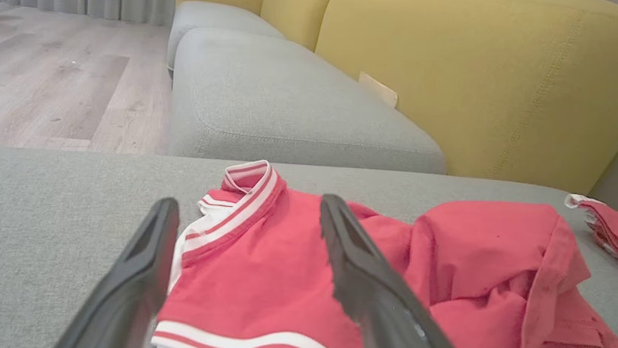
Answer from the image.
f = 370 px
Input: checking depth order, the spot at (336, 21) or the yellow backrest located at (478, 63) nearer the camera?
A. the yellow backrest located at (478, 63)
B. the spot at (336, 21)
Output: A
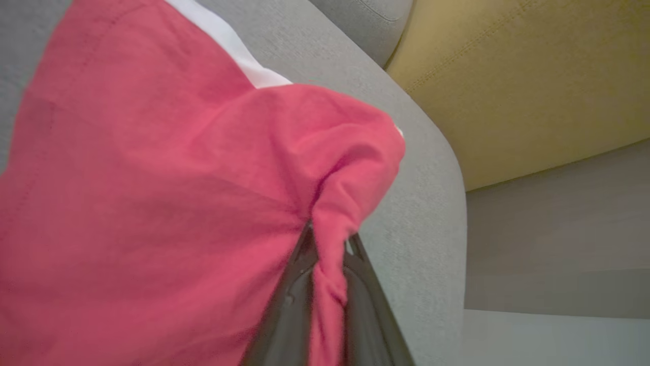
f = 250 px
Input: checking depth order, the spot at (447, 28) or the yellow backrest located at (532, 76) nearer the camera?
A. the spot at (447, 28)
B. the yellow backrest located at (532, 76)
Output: B
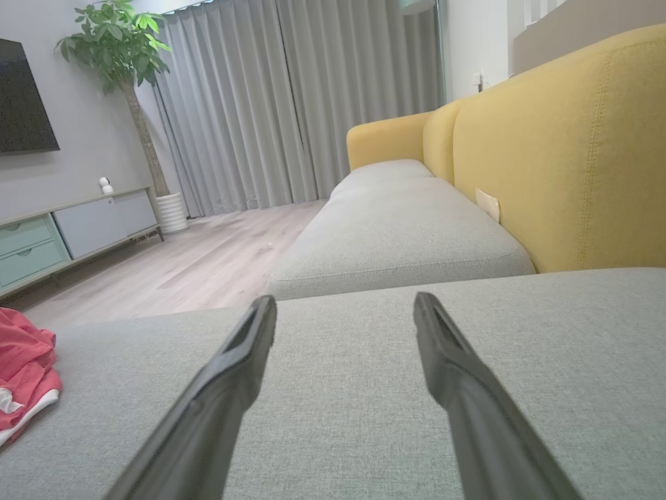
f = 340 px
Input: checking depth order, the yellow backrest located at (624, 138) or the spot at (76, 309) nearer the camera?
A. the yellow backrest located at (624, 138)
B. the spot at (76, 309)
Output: A
